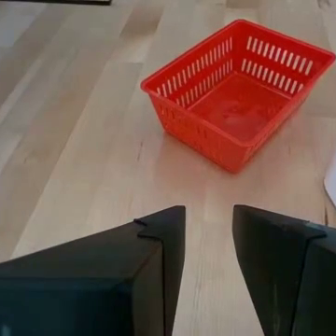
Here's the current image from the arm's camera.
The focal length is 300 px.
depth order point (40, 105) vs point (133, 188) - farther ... point (40, 105)
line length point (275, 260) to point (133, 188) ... 212mm
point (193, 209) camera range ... 257mm
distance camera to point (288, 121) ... 331mm
